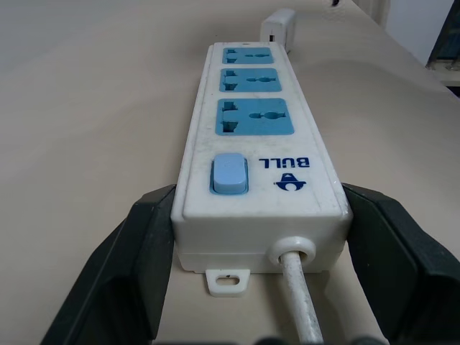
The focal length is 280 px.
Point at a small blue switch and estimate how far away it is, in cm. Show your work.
Location: (228, 177)
Edges: (212, 173), (246, 173)
Size in pixels = 246 - 212 = 34 px
True size ~ 1.1 cm
Depth = focal length * true size / size in pixels = 280 * 1.1 / 34 = 9.1 cm
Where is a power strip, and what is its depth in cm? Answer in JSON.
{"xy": [261, 197], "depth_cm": 8.8}
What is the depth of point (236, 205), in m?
0.086
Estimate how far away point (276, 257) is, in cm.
9.3
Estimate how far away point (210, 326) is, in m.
0.094
